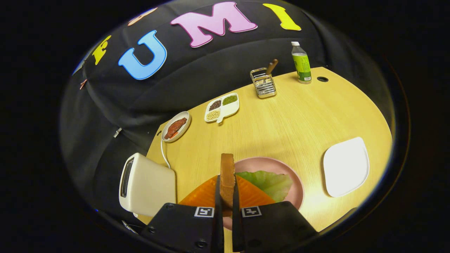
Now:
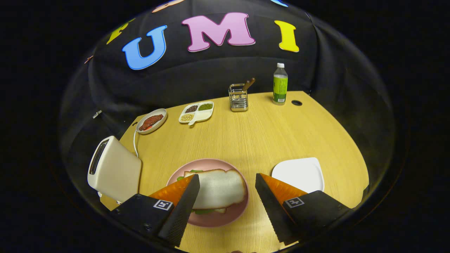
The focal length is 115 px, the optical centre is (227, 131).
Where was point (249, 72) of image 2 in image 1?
[263, 56]
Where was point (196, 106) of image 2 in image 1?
[219, 101]
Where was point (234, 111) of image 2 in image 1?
[262, 98]
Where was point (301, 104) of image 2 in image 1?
[327, 80]
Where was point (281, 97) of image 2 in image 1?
[307, 76]
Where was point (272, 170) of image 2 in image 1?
[322, 158]
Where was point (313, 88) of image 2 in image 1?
[328, 63]
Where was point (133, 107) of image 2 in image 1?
[154, 117]
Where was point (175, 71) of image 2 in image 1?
[185, 71]
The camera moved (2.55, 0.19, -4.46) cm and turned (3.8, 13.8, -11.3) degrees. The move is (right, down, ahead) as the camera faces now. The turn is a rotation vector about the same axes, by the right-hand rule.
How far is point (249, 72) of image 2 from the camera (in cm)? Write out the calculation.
Same point in image 1: (263, 56)
Lens distortion: too large to triangulate
Estimated depth ≈ 56.6 cm
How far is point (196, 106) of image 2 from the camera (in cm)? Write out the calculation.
Same point in image 1: (219, 101)
Lens distortion: too large to triangulate
Estimated depth ≈ 54.8 cm
